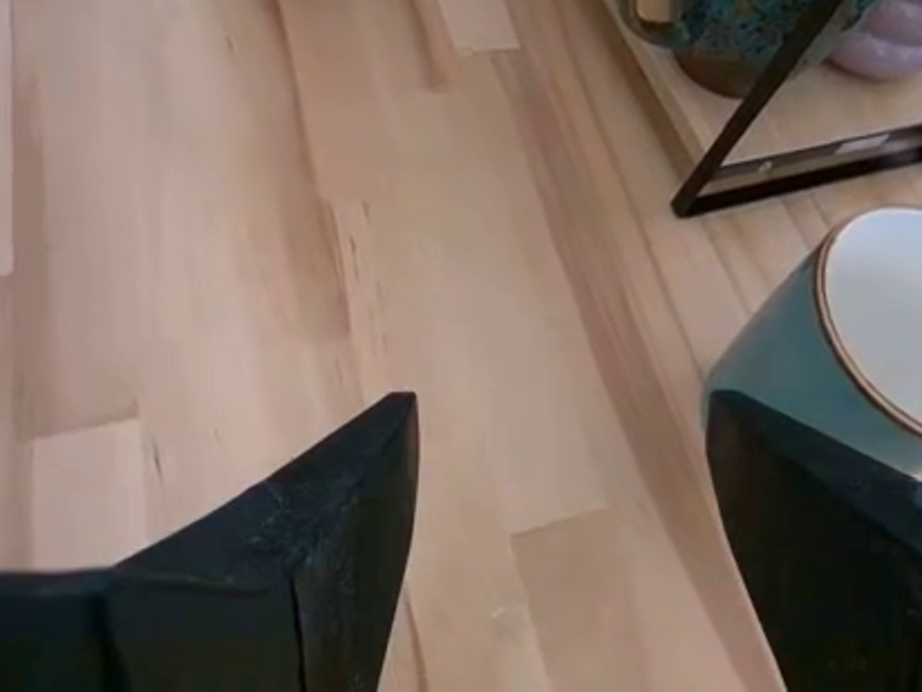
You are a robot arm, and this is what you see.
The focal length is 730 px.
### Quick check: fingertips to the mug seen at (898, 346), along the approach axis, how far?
130 mm

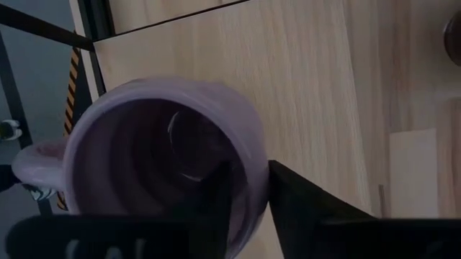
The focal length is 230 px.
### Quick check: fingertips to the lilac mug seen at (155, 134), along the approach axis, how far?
34 mm

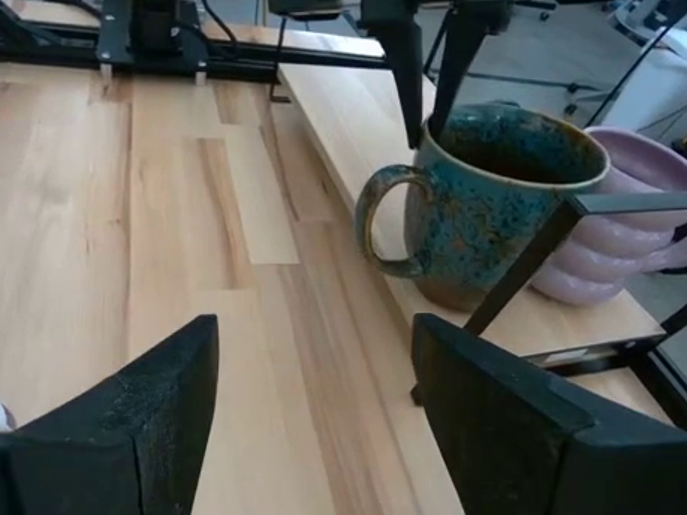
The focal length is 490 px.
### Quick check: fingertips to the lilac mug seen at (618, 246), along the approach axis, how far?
196 mm

